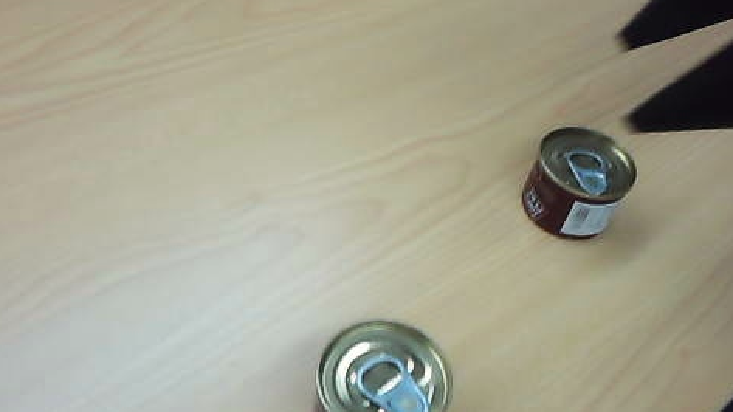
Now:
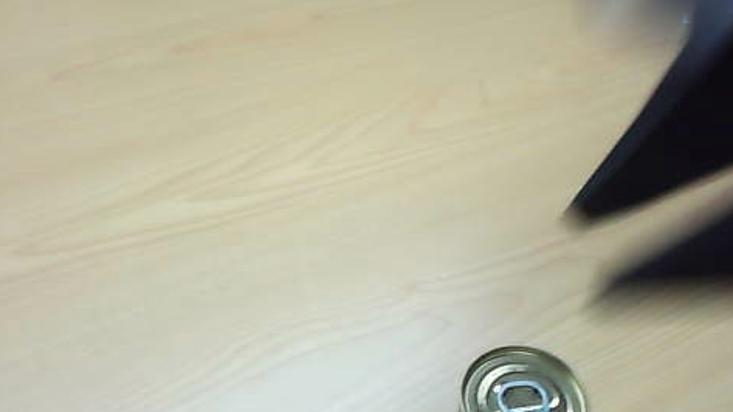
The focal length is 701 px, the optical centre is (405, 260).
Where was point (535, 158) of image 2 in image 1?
[390, 49]
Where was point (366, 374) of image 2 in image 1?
[207, 299]
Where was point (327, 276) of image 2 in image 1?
[152, 186]
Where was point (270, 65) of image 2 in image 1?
out of view
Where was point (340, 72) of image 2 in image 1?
out of view
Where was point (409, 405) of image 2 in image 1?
[261, 331]
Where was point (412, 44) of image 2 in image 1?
out of view
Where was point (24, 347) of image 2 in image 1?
out of view
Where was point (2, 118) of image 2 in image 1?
out of view
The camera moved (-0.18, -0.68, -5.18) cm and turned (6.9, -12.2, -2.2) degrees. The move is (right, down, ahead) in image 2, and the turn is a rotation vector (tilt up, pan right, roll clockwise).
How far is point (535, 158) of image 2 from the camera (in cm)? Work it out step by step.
Match in image 1: (390, 49)
Lens distortion: small
Without the rotation = (390, 49) rotated by (-6.9, 12.2, 2.2) degrees = (546, 138)
Parallax in y = 138 − 158 = -20 px
Pixels from centre = 138 − 260 = -122 px
Depth = (focal length × move down − pixels from centre × move ahead) ÷ parallax = (701 × (-0.68) − (-122) × (-5.18)) ÷ (-20) = (-476.68 − 631.96) ÷ (-20) = -1108.64 ÷ (-20) = 55.4 cm
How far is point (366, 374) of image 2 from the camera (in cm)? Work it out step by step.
Match in image 1: (207, 299)
Lens distortion: small
Without the rotation = (207, 299) rotated by (-6.9, 12.2, 2.2) degrees = (357, 377)
Parallax in x = 357 − 366 = -9 px, too small to triangulate
Depth ≈ 40.1 cm
